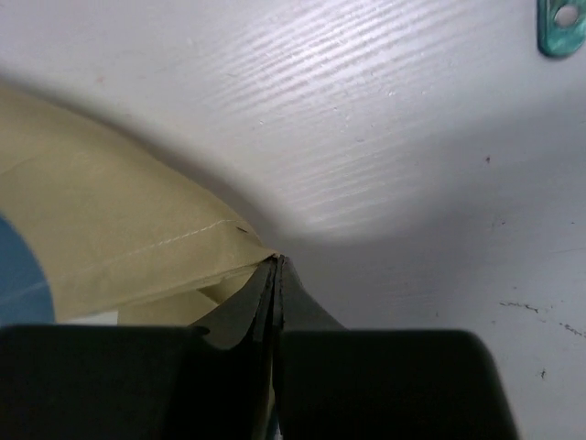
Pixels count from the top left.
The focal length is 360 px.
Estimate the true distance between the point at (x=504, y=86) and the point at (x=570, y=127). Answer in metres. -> 0.028 m
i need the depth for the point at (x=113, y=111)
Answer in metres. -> 0.179 m
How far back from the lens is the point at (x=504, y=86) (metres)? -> 0.130 m
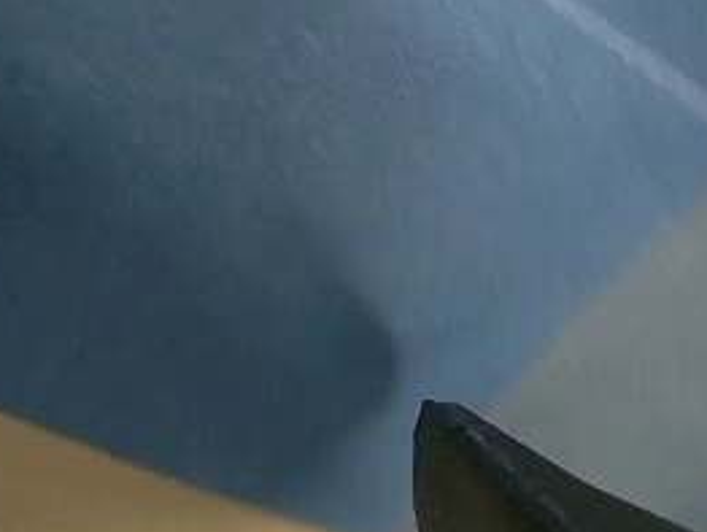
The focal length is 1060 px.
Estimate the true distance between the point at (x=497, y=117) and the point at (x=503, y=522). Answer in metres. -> 0.058 m
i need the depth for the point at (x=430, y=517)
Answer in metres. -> 0.142 m
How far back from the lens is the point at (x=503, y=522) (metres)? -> 0.112 m
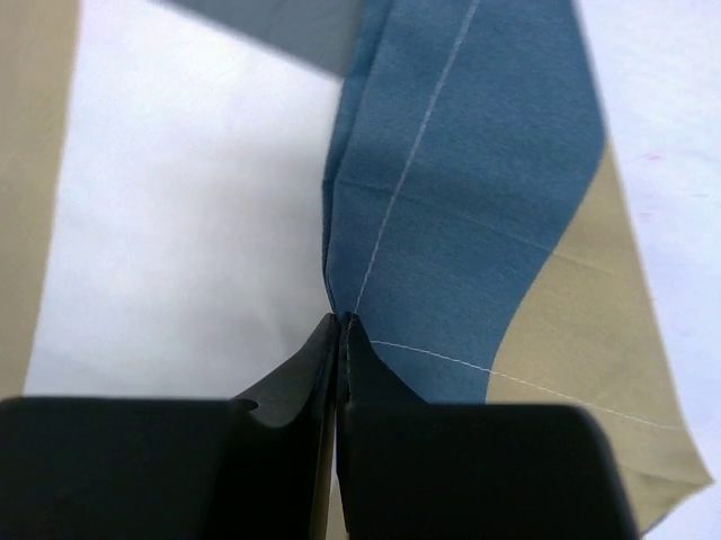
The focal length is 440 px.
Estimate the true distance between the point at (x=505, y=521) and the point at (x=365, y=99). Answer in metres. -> 0.144 m
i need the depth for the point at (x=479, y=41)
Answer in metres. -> 0.146 m
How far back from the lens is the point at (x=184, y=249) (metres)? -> 0.164 m
